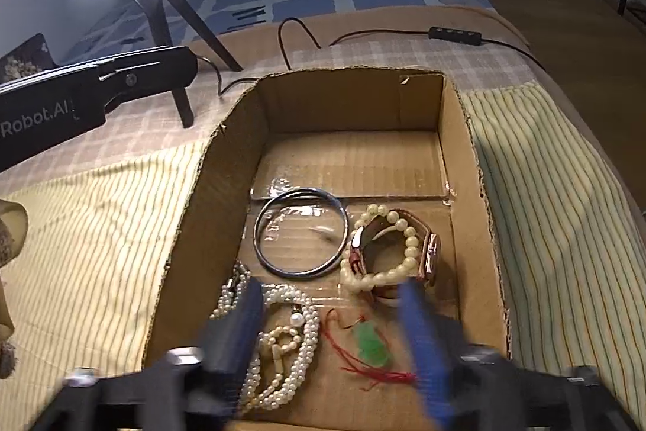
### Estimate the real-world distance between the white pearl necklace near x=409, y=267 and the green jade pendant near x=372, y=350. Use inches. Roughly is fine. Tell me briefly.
About 2 inches, straight-line.

